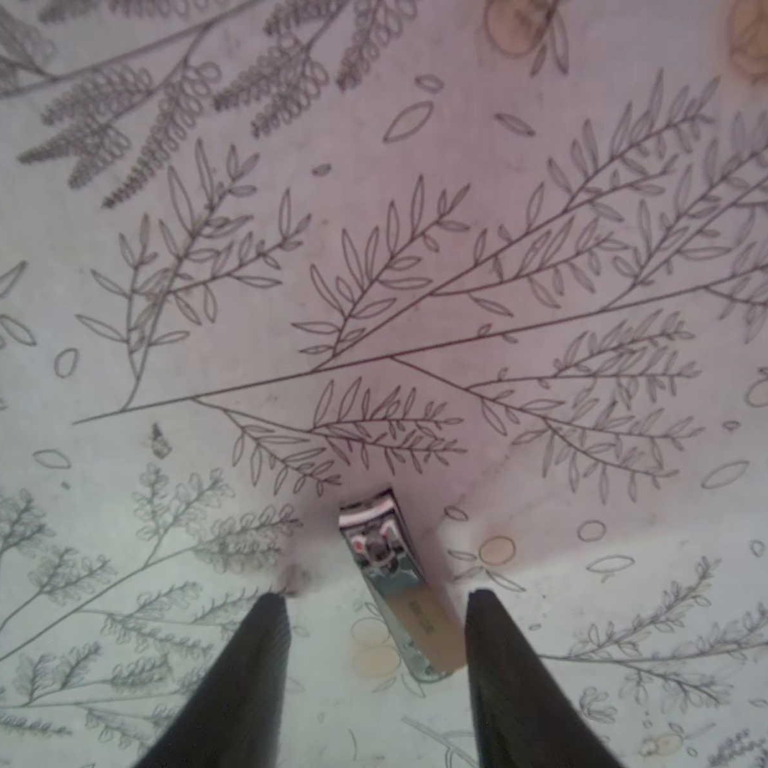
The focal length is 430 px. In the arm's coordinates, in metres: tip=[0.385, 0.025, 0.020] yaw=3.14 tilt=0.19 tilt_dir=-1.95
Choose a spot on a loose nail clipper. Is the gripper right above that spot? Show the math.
Loose nail clipper: at (398, 592)
Spot straight below the gripper: (374, 605)
Offset right in the picture ≈ 0.005 m
Offset up in the picture ≈ 0.004 m
Picture right, in the arm's axes = (cos(yaw), sin(yaw)) = (cos(3.14), sin(3.14)) = (-1.000, 0.002)
Picture up, in the arm's axes = (-sin(yaw), cos(yaw)) = (-0.002, -1.000)
Move = offset right × picture right + offset up × picture up = 0.005 × (-1.000, 0.002) + 0.004 × (-0.002, -1.000) = (-0.005, -0.004) m
Target = tip + move = (0.385, 0.025) + (-0.005, -0.004) = (0.380, 0.021) m
Distance to move = √((-0.005)² + (-0.004)²) = 0.006 m
Lined up (within 0.02 m)? 0.006 < 0.02, so yes
